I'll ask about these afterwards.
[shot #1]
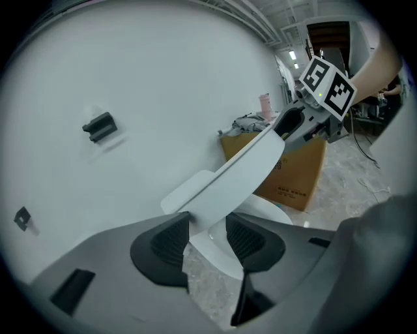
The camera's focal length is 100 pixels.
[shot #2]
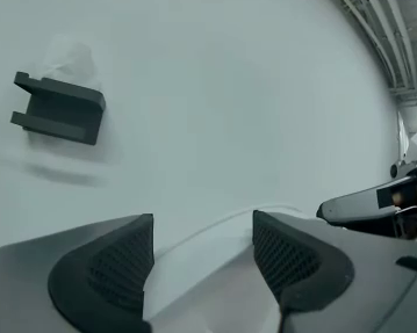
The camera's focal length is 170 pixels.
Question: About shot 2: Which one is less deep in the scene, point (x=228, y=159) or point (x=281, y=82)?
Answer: Point (x=228, y=159) is the nearer one.

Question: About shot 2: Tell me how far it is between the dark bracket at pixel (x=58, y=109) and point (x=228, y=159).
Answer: Close to 43.8 cm.

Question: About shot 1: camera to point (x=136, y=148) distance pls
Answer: Roughly 54.9 cm.

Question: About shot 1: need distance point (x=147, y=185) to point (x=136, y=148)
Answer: Around 26.6 cm, point to point.

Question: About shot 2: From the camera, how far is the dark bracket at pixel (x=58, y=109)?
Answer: I'd estimate 28.5 cm.

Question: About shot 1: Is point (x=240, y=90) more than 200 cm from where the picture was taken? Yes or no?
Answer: No

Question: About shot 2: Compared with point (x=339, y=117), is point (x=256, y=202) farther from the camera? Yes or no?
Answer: No

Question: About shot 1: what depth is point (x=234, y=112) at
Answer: Close to 101.3 cm.

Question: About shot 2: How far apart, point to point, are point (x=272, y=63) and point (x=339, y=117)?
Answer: It's about 60.3 cm.

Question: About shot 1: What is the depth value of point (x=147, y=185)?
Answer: The depth is 62.7 cm.

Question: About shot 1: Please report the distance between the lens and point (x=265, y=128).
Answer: Roughly 60.3 cm.

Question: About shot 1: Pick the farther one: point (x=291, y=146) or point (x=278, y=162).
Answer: Point (x=278, y=162) is more distant.

